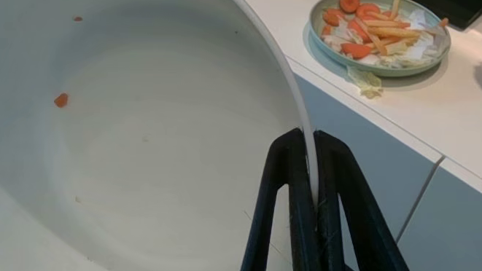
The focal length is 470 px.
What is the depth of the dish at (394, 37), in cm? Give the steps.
Real size: about 19.7 cm
Edge pixels: (310, 12), (446, 53)
Size in the image = sqrt((446 - 310)^2 + (53 - 12)^2) = 142 px
Depth = focal length * real size / size in the image = 470 * 19.7 / 142 = 65.2 cm
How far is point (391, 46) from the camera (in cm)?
63.1
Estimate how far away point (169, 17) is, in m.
0.151
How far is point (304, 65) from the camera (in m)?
0.622
